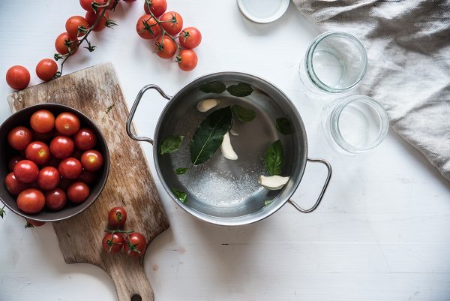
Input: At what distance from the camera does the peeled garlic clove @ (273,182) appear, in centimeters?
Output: 83 centimeters
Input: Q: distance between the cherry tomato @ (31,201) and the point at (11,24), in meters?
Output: 0.26 meters
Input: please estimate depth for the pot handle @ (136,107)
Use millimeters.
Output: 749 millimeters
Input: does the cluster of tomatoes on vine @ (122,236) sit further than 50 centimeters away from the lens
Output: Yes
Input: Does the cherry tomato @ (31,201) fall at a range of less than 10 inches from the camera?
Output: No
